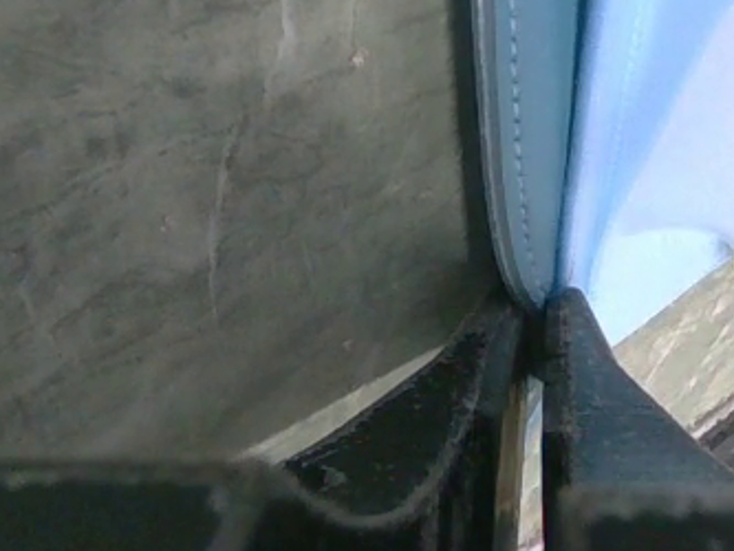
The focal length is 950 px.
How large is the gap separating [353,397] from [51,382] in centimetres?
4.7

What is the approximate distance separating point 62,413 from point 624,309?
88mm

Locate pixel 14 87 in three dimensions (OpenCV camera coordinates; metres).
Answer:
(-0.028, -0.016, 0.084)

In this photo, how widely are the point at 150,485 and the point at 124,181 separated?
0.063 metres

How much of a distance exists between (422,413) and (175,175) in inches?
1.33

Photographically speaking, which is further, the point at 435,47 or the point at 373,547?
the point at 435,47

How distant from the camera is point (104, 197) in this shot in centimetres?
9.6

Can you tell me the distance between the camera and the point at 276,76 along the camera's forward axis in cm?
9.7

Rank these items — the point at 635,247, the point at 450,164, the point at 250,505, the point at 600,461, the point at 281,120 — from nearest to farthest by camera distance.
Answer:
the point at 250,505 < the point at 600,461 < the point at 281,120 < the point at 450,164 < the point at 635,247

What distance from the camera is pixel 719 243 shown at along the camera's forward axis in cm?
16.2

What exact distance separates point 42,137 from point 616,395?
0.193 feet

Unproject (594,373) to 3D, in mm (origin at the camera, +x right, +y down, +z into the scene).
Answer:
(25, 11, 103)

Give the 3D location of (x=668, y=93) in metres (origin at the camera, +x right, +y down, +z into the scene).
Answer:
(0.040, -0.024, 0.121)

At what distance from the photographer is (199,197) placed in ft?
0.337

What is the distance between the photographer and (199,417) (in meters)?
0.127

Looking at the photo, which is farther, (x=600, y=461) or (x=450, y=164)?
(x=450, y=164)

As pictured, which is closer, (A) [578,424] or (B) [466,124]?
(A) [578,424]

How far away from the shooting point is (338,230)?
0.387ft

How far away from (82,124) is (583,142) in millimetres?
58

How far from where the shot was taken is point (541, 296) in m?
0.137

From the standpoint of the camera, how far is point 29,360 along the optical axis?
0.105 metres

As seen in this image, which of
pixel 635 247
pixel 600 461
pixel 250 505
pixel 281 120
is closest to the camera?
pixel 250 505

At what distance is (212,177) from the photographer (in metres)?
0.102
